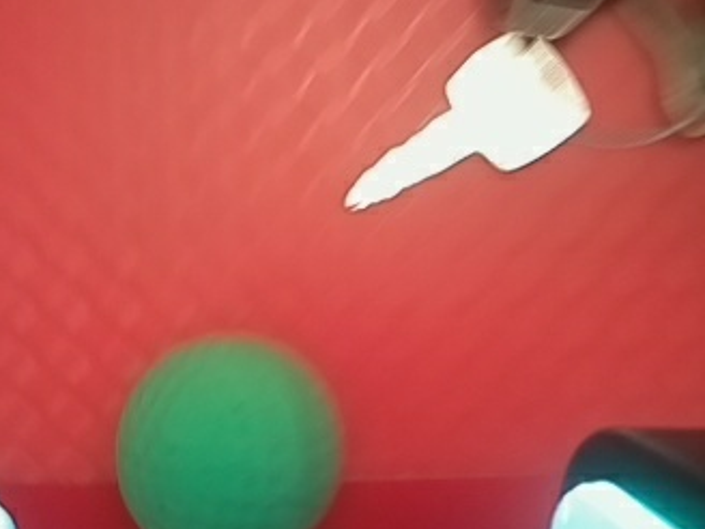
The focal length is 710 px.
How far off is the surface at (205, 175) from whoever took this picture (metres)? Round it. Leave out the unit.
0.18
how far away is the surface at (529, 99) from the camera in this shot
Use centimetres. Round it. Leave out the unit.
18
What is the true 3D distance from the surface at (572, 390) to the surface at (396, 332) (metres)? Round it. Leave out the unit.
0.05
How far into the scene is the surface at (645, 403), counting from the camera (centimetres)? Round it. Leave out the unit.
19
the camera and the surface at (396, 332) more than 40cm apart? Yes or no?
no
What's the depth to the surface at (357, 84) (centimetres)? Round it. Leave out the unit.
18
